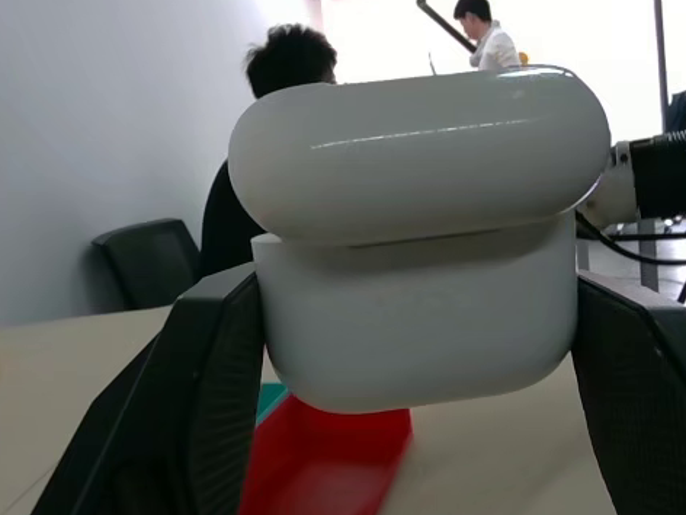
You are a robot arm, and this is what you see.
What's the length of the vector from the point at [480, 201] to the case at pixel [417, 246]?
1.3 cm
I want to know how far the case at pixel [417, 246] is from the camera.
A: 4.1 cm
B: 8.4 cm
B: 8.4 cm
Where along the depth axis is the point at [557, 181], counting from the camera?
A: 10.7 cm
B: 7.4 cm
B: 7.4 cm
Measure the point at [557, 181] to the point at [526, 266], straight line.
1.5 cm
